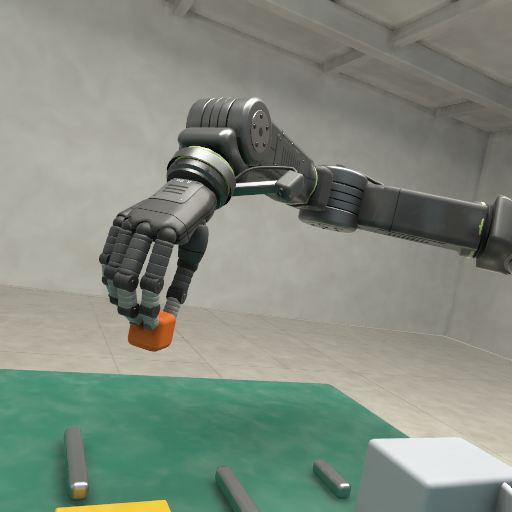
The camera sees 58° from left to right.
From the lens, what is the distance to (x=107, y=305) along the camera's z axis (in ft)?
15.724

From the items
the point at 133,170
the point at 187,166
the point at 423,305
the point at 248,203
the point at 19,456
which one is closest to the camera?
the point at 187,166

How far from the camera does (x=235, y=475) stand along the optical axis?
487 mm

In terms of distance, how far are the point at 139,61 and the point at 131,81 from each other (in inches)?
9.47

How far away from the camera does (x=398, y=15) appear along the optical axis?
4460 mm

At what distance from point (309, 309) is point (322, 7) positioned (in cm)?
372.0

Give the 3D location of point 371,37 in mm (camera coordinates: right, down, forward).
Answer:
(1171, -2215, 4658)

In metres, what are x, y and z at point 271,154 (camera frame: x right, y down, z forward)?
(0.017, -0.111, 0.504)

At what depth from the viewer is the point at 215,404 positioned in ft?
2.351

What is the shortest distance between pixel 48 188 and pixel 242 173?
16.297 ft

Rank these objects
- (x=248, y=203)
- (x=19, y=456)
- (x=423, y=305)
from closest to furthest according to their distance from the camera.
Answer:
1. (x=19, y=456)
2. (x=248, y=203)
3. (x=423, y=305)

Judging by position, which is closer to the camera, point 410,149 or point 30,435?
point 30,435

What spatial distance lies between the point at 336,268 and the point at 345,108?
7.222 ft

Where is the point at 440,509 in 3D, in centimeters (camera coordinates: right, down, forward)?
(15.5, 21.2, 38.5)

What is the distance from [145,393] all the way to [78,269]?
4.730 meters

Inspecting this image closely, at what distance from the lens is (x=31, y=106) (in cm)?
469.8

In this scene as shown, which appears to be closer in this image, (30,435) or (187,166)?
(187,166)

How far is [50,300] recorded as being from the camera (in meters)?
4.507

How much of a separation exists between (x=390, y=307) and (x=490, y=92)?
127.14 inches

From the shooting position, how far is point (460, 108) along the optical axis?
20.896ft

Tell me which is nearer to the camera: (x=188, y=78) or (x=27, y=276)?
(x=27, y=276)

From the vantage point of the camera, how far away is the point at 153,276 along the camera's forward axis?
345 millimetres

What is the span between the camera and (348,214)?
0.679m
